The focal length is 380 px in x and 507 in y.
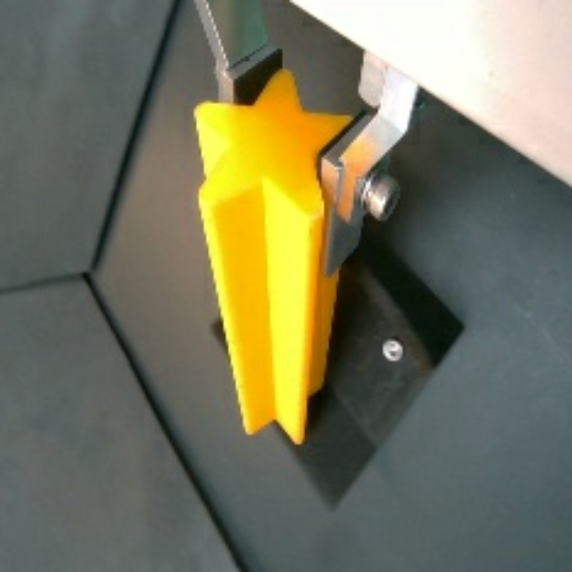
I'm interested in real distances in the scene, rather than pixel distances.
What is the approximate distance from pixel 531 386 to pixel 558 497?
4.3 centimetres

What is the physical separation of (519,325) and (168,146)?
281mm

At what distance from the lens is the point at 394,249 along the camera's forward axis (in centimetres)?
23.3

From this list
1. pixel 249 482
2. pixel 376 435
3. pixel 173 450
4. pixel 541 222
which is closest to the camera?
pixel 541 222

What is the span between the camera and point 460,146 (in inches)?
8.24

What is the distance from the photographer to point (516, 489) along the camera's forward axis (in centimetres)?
20.7

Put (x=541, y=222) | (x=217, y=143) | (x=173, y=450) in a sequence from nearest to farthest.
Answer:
(x=217, y=143), (x=541, y=222), (x=173, y=450)

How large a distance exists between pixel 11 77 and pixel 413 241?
34.7 centimetres

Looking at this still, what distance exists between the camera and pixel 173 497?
0.328 meters

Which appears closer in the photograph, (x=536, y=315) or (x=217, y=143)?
(x=217, y=143)

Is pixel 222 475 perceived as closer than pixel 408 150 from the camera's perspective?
No

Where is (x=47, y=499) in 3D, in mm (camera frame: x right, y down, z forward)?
(-209, 141, 329)

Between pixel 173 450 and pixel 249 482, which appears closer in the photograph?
pixel 249 482

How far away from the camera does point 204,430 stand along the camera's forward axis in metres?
0.332

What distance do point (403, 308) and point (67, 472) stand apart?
1.049 feet

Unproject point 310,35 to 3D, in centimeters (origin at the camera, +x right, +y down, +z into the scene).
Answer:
(1.6, -12.4, 25.2)

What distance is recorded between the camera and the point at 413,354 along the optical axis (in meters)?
0.162

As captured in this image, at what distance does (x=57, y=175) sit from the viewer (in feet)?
1.172

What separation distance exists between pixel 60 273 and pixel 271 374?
0.321 meters

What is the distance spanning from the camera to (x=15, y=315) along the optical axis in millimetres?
395

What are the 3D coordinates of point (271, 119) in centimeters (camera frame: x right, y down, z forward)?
(-0.5, -4.4, 13.5)

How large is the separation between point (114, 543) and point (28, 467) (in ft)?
0.330

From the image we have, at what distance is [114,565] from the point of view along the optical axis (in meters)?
0.310
